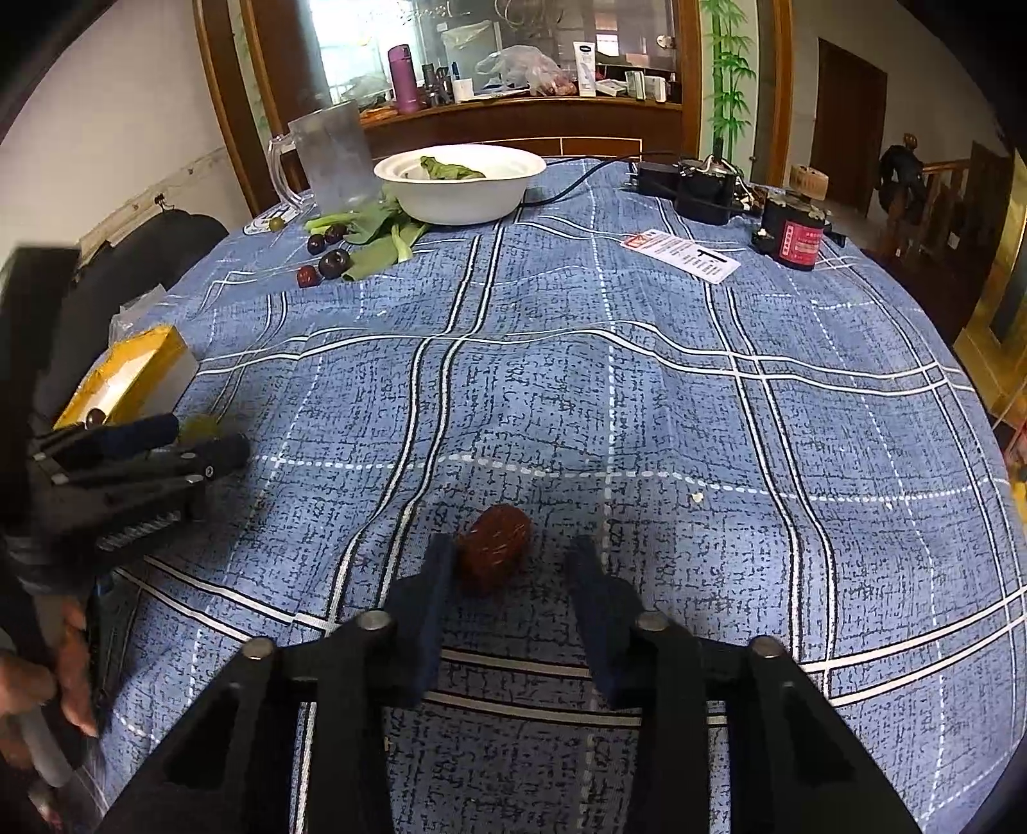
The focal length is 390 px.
| physical length of the red date | 30 mm |
| the red date physical width | 20 mm |
| d(the red date located at x=495, y=546, the white bowl located at x=459, y=192) | 265 mm |
